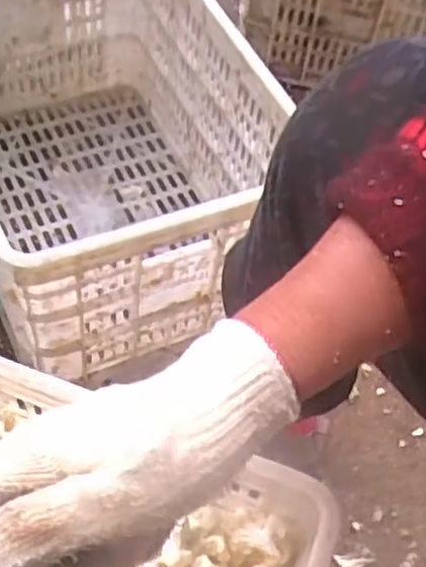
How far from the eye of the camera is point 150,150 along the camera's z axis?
3.638 ft

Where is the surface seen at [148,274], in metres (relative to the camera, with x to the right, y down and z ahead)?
(-0.067, -0.009, 0.729)

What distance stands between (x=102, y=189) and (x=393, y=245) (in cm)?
79.1

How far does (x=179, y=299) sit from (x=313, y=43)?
61.3 cm

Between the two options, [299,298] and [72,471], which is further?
[299,298]

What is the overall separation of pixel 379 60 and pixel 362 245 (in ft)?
3.383

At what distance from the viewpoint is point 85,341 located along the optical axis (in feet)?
2.555

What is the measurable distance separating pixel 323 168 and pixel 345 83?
0.950 m

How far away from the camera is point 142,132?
1129 mm

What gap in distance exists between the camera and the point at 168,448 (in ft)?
0.859

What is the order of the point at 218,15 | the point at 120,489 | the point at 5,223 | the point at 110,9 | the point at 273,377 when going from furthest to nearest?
1. the point at 110,9
2. the point at 5,223
3. the point at 218,15
4. the point at 273,377
5. the point at 120,489

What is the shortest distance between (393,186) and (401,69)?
104.2 cm

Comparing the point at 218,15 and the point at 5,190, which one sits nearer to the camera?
the point at 218,15

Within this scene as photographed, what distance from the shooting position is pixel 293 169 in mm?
420

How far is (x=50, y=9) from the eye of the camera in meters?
1.049

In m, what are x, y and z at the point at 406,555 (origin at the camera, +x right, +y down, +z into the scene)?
(0.209, 0.294, 0.746)

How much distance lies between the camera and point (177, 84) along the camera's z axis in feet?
3.434

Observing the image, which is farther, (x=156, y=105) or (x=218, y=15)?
(x=156, y=105)

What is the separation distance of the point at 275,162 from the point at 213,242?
29.7 cm

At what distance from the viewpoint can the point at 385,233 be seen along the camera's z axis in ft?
0.986

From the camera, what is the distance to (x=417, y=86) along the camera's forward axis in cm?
130.9

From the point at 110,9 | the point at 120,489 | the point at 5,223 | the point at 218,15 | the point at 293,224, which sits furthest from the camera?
the point at 110,9

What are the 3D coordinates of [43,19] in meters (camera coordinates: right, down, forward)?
(-0.245, -0.378, 1.054)
